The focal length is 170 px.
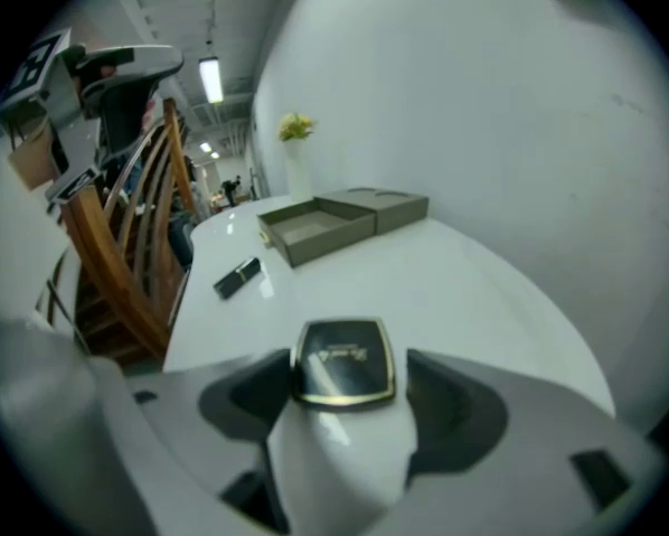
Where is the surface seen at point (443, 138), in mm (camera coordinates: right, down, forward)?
(245, -300, 282)

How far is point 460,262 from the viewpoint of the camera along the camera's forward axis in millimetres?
215

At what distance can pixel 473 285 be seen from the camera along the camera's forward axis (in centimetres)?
17.3

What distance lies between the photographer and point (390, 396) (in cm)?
7.7

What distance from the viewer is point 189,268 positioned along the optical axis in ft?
5.657

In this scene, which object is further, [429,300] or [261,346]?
[429,300]

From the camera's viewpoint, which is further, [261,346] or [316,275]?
[316,275]

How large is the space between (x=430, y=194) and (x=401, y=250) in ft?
0.800

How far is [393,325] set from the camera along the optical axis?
0.147 m

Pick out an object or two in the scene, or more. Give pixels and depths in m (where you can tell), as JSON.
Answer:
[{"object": "white table", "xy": [462, 284], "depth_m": 0.177}, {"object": "black lipstick tube", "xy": [236, 278], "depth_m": 0.209}, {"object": "open tan box", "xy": [318, 228]}, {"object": "dark gold-rimmed compact", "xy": [341, 358], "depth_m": 0.091}]

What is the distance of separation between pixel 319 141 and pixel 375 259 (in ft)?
2.753

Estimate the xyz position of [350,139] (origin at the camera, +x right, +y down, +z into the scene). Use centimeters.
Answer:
(5.8, -50.3, 56.0)

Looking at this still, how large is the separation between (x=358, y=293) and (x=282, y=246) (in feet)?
0.438

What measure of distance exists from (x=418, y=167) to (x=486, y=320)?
16.08 inches

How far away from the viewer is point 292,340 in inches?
5.69

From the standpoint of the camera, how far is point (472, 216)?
296 mm

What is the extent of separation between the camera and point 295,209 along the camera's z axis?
431 mm
